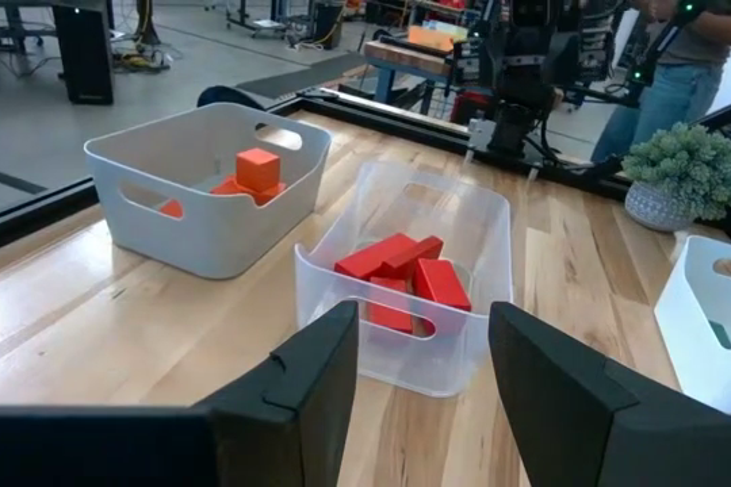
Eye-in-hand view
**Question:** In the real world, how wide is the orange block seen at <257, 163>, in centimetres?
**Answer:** About 3.9 cm.

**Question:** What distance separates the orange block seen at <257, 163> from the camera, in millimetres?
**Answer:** It's about 411 mm away.

